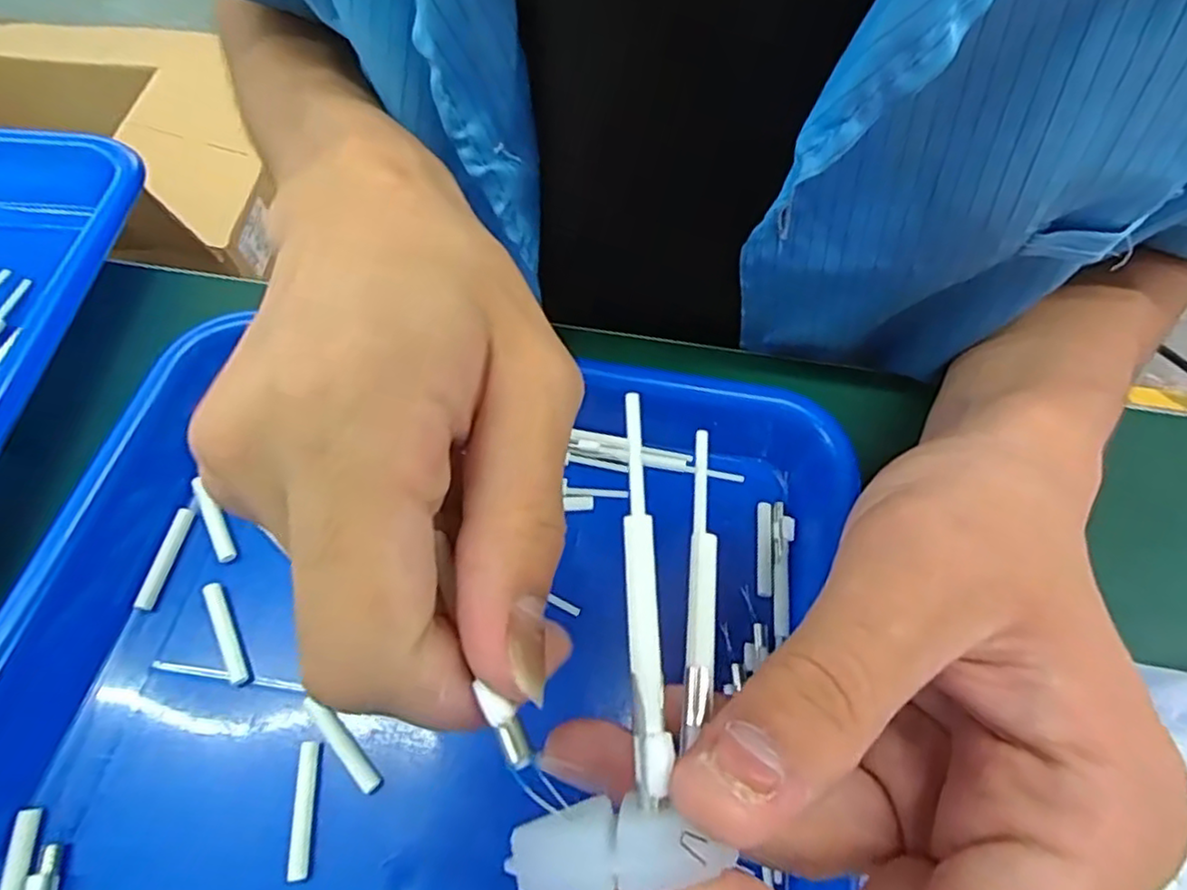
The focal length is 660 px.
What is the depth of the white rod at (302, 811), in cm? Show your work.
Edges: (311, 740), (297, 882)
True span ≈ 4.0 cm
Apparent span = √((311 - 297)² + (882 - 740)²) = 143 px
Depth = focal length × true span / apparent span = 660 × 4.0 / 143 = 18.5 cm
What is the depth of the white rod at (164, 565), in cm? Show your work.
Edges: (189, 506), (140, 611)
True span ≈ 3.8 cm
Apparent span = √((189 - 140)² + (611 - 506)²) = 116 px
Depth = focal length × true span / apparent span = 660 × 3.8 / 116 = 21.6 cm
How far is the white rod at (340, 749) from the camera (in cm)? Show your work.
Edges: (308, 697), (375, 791)
True span ≈ 3.4 cm
Apparent span = √((375 - 308)² + (791 - 697)²) = 115 px
Depth = focal length × true span / apparent span = 660 × 3.4 / 115 = 19.5 cm
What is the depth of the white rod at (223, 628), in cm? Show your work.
Edges: (208, 584), (241, 686)
True span ≈ 3.4 cm
Apparent span = √((241 - 208)² + (686 - 584)²) = 107 px
Depth = focal length × true span / apparent span = 660 × 3.4 / 107 = 21.0 cm
